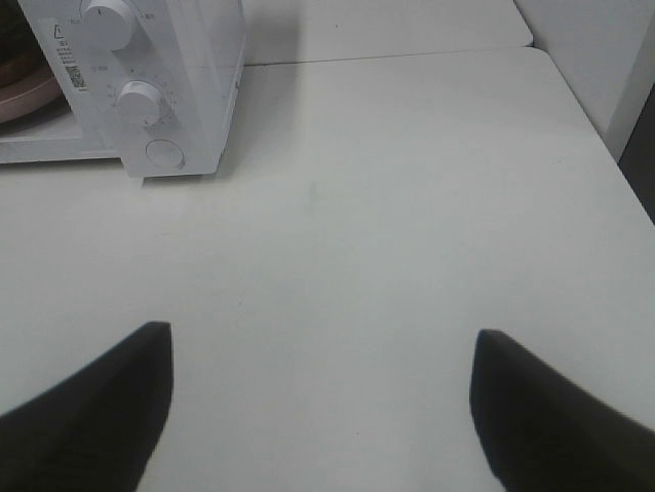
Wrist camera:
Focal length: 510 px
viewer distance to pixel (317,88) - 635 mm.
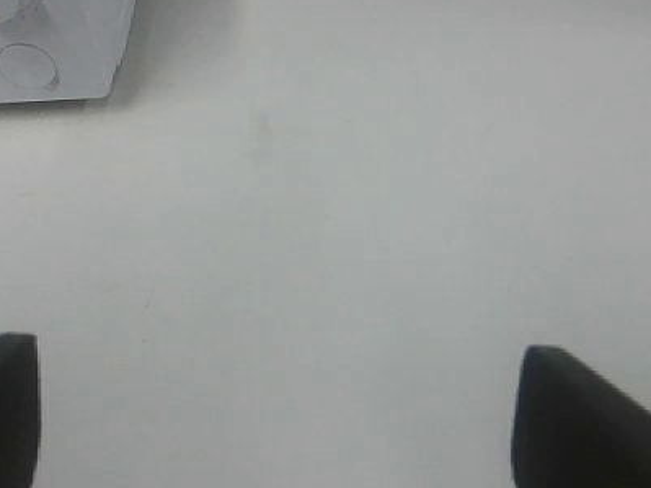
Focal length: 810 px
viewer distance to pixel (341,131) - 512 mm.
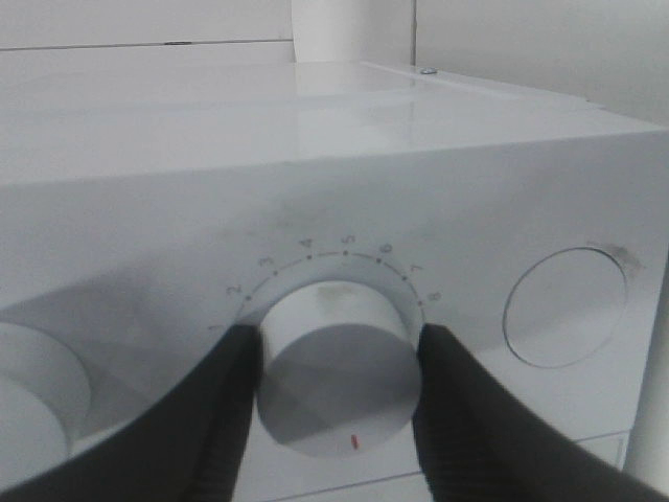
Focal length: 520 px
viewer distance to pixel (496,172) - 114 mm.
